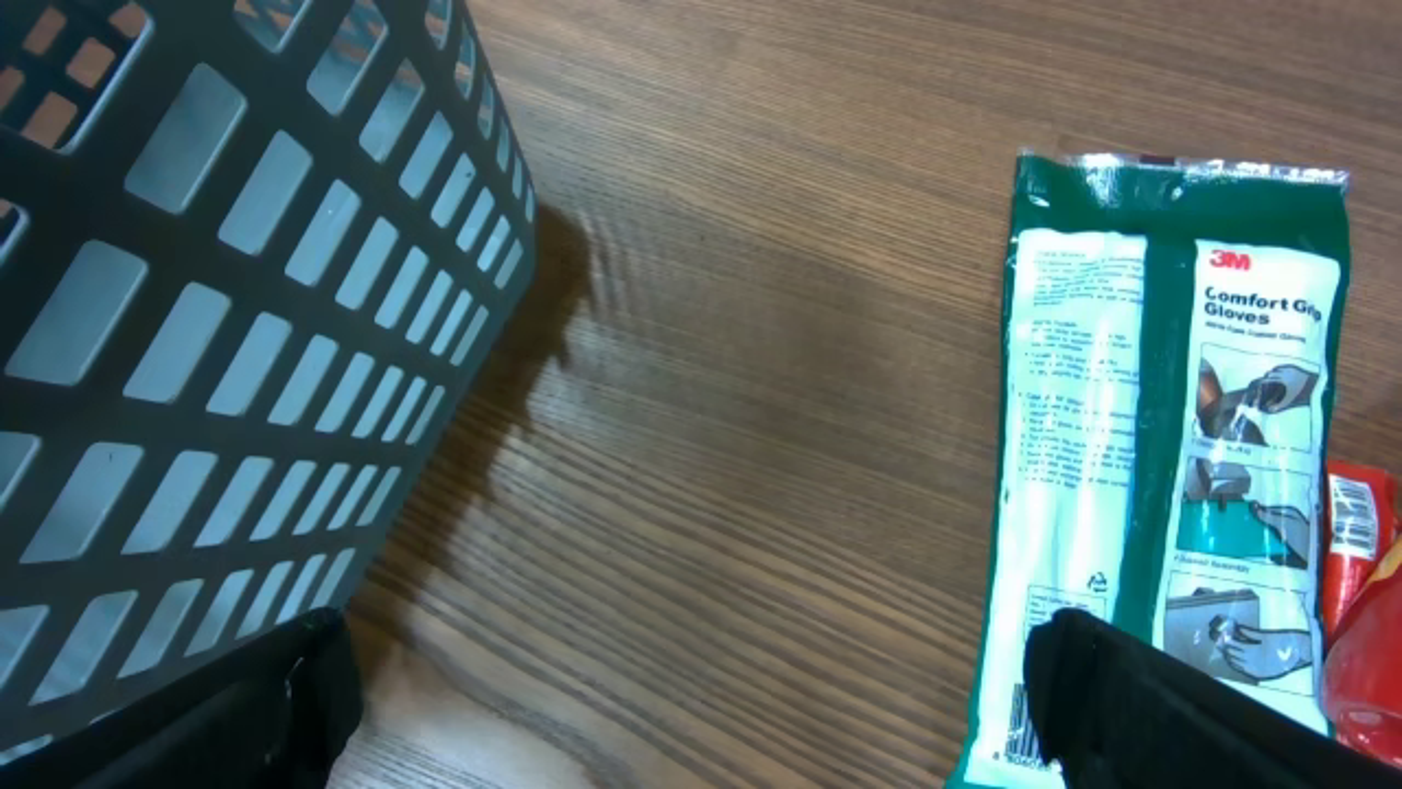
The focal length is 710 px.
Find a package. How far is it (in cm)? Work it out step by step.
Location: (1175, 275)
Endpoints: (1001, 469), (1320, 488)
Size in the image = √((1320 − 1001)² + (488 − 469)²) = 320 px
Real size ≈ 12.5 cm
Depth = focal length × real size / size in the image = 710 × 12.5 / 320 = 27.7 cm
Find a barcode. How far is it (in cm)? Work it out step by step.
Location: (1354, 513)
Endpoints: (1353, 480), (1355, 554)
Size in the image = √((1355 − 1353)² + (554 − 480)²) = 74 px
Real size ≈ 3.0 cm
Depth = focal length × real size / size in the image = 710 × 3.0 / 74 = 28.8 cm
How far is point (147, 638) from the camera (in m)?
0.181
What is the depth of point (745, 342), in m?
0.332
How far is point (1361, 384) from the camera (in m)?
0.305
